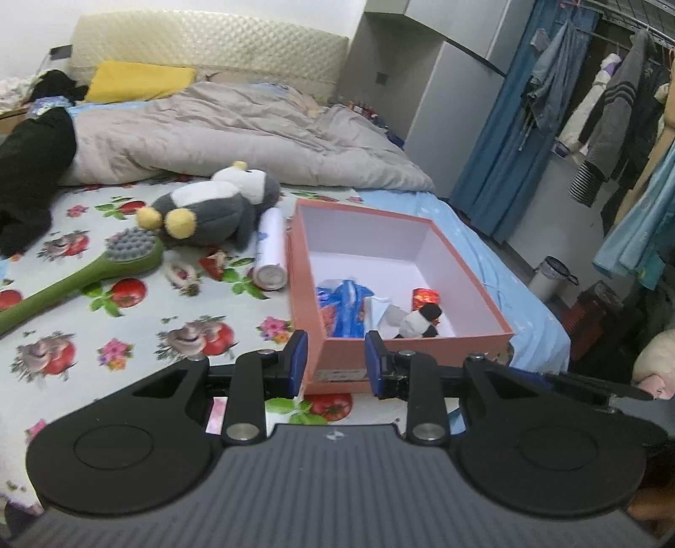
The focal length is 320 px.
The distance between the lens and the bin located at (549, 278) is 71.3 in.
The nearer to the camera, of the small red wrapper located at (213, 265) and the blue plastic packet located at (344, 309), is the blue plastic packet.
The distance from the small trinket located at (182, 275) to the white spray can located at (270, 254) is 6.4 in.
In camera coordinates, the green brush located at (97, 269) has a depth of 16.3 in.
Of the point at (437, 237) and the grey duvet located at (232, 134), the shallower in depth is the point at (437, 237).
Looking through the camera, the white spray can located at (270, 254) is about 21.1 in away.
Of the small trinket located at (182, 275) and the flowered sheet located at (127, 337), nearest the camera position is the flowered sheet.
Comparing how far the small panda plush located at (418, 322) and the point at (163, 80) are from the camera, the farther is the point at (163, 80).
